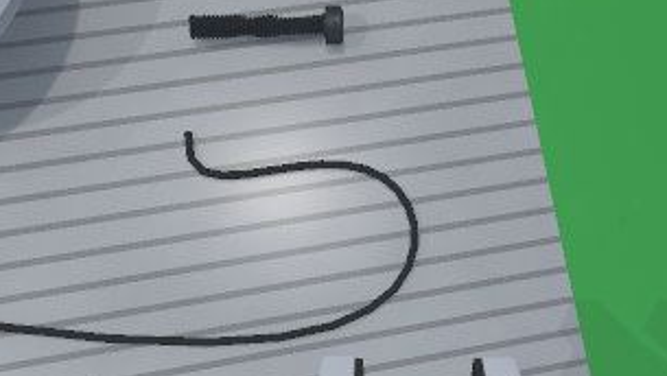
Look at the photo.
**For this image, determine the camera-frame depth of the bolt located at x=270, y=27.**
~27.7cm

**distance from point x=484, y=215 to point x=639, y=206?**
~6.9cm

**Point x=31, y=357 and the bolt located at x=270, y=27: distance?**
~16.2cm

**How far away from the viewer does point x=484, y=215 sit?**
~27.2cm

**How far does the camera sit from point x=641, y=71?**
~29.1cm

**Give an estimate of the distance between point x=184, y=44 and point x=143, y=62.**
~1.9cm

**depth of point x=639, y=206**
~27.6cm

